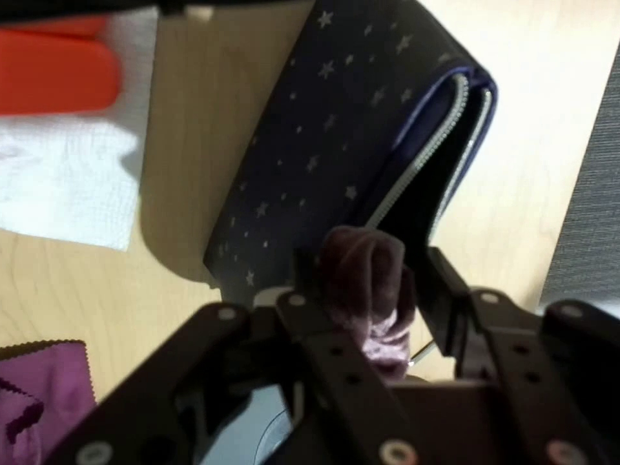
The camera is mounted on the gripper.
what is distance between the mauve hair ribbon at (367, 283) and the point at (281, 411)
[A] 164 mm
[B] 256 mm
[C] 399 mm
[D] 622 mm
B
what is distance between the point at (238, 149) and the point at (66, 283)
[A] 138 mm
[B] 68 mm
A
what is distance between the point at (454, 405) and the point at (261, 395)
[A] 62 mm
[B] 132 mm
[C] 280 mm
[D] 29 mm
C
